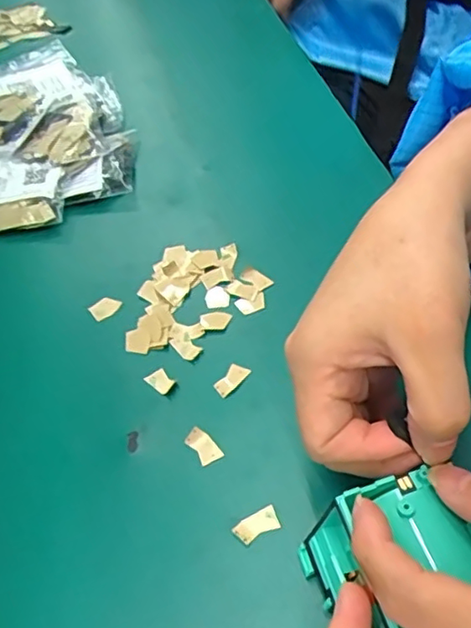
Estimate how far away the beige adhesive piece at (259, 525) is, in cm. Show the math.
Opposite edges: (235, 537), (277, 515)
Physical size ≈ 2.1 cm
Size in pixels = √((277 − 235)² + (537 − 515)²) = 47 px
Focal length ≈ 590 px
Distance = focal length × physical size / size in pixels = 590 × 2.1 / 47 = 26.4 cm
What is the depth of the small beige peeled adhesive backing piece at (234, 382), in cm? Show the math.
Opposite edges: (245, 367), (220, 396)
Physical size ≈ 2.1 cm
Size in pixels = √((245 − 220)² + (396 − 367)²) = 38 px
Distance = focal length × physical size / size in pixels = 590 × 2.1 / 38 = 32.6 cm
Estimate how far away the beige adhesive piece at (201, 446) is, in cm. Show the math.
Opposite edges: (190, 430), (215, 462)
Physical size ≈ 2.0 cm
Size in pixels = √((215 − 190)² + (462 − 430)²) = 41 px
Distance = focal length × physical size / size in pixels = 590 × 2.0 / 41 = 28.8 cm
